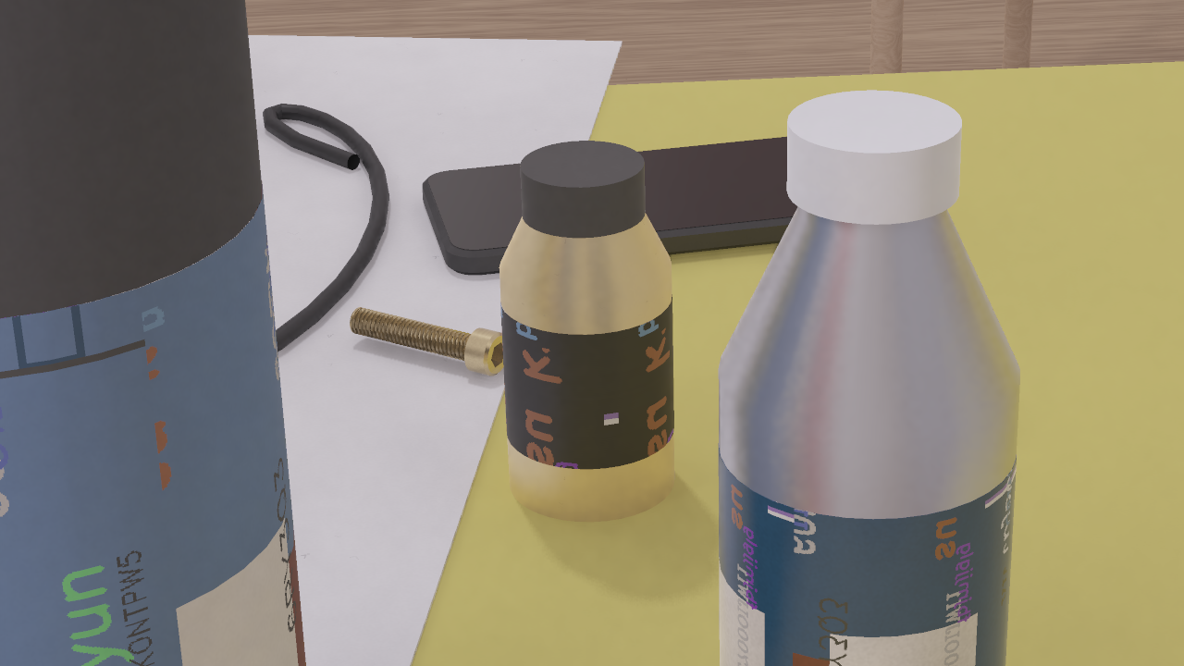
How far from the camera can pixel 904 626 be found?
0.448 metres

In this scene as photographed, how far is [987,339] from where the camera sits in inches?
17.37

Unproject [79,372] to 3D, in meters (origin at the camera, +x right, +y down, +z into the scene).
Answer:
(-0.079, 0.006, 0.386)

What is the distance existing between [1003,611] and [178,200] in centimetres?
17.5

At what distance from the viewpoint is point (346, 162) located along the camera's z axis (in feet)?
2.735

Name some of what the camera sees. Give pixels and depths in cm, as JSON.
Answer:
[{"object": "bottle", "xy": [868, 411], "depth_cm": 43.1}]

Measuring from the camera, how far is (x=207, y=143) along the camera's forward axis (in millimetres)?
391

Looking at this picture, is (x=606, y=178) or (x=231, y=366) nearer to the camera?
(x=231, y=366)

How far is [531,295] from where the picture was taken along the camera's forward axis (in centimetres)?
60.4

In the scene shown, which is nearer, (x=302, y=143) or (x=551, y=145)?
(x=551, y=145)

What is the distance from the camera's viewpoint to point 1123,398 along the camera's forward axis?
2.224 ft

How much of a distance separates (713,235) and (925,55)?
2128mm

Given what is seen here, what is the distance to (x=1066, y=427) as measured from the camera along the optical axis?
66.4cm

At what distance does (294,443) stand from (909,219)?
0.276 m

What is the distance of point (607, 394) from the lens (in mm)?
611

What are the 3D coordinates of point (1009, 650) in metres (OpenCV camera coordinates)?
(0.094, 0.072, 0.569)

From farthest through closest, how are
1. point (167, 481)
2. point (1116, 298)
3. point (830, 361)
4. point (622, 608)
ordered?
1. point (1116, 298)
2. point (622, 608)
3. point (830, 361)
4. point (167, 481)

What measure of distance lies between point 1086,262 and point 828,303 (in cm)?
34.2
